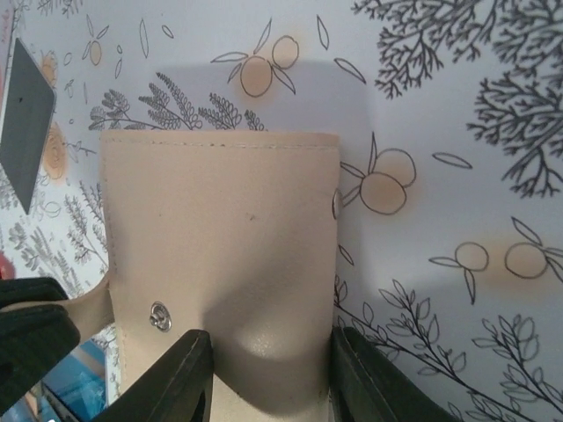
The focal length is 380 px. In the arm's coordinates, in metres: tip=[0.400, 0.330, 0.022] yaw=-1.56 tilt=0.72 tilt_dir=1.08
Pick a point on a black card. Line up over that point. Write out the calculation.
Black card: pixel (30, 97)
Where the gripper would land: (276, 348)
Error right in the picture ≈ -0.172 m
Error up in the picture ≈ 0.085 m
Picture right, in the arm's axes = (cos(yaw), sin(yaw)) = (cos(-1.56), sin(-1.56)) = (0.011, -1.000)
Picture up, in the arm's axes = (-sin(yaw), cos(yaw)) = (1.000, 0.011)
Move = error right × picture right + error up × picture up = -0.172 × (0.011, -1.000) + 0.085 × (1.000, 0.011) = (0.083, 0.173) m
Target = tip + move = (0.400, 0.330) + (0.083, 0.173) = (0.483, 0.503) m
Length of the move = √(0.083² + 0.173²) = 0.192 m
Already lined up (within 0.02 m)? 0.192 ≥ 0.02, so no
